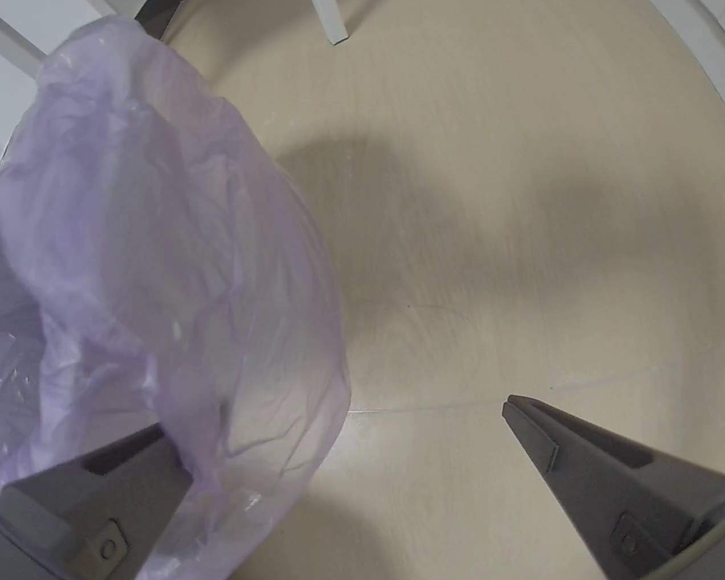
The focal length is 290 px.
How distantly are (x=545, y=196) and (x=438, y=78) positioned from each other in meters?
0.20

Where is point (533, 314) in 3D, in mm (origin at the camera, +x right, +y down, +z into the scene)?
(157, 25, 251)

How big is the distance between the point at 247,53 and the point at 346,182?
347 mm

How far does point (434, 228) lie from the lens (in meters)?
0.28

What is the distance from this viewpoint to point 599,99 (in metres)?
0.25

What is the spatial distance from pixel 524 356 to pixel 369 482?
0.19 metres

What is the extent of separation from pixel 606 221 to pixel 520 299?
0.13 metres

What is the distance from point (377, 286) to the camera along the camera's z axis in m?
0.29

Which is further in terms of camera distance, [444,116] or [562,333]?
[444,116]

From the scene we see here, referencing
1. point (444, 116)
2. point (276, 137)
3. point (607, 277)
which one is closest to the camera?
point (607, 277)

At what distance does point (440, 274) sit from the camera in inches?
10.87

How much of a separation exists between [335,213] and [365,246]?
52 millimetres

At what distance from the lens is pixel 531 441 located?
0.259ft

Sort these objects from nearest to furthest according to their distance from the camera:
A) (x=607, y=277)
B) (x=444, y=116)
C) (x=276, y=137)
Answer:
(x=607, y=277) → (x=444, y=116) → (x=276, y=137)

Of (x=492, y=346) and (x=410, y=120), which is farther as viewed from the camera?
(x=410, y=120)

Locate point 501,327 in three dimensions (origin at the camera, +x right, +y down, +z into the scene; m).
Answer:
(0.127, 0.036, 0.257)

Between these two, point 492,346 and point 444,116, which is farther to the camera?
point 444,116

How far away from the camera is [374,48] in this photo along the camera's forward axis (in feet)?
1.09

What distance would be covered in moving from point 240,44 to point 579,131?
1.843 ft

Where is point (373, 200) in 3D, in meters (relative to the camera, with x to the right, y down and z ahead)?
(0.011, -0.094, 0.301)

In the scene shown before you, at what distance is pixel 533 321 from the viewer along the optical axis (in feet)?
0.82

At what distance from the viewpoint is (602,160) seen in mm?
246

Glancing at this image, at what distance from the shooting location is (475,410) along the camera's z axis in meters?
0.25
